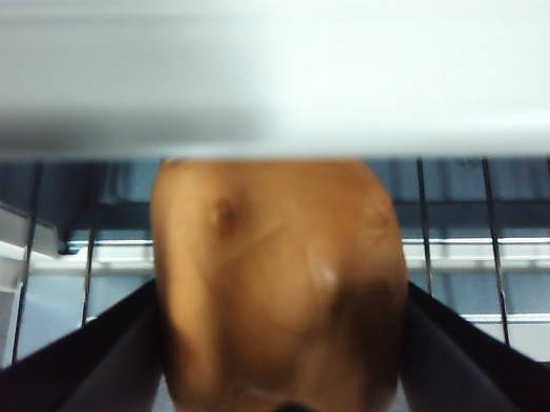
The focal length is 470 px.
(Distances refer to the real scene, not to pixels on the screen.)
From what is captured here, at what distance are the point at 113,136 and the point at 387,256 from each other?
6.3cm

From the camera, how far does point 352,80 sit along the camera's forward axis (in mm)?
60

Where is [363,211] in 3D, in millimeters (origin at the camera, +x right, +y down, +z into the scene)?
(18, 1, 98)

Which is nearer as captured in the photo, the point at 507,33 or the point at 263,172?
the point at 507,33

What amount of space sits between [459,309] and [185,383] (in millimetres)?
138

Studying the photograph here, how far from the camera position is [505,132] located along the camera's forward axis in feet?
0.201

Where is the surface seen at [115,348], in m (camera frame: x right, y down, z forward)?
(-0.030, 0.027, 0.092)

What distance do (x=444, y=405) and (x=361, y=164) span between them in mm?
53

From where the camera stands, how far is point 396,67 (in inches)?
2.33

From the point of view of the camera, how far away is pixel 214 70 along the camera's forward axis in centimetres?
6.0

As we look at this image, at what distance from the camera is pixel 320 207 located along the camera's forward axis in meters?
0.094

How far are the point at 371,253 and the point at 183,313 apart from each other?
0.041 meters

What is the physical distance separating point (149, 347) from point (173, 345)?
0.035 feet

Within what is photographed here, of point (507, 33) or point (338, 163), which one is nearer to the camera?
point (507, 33)

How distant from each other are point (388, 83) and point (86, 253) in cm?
16.9

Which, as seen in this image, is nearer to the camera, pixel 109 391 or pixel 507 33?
pixel 507 33

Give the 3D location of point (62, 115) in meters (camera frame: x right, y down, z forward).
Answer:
(-0.027, -0.011, 0.061)

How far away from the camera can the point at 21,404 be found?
0.214 feet

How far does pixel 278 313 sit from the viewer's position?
0.304 feet

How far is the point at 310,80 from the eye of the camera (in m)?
0.060

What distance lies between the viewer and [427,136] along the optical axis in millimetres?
62
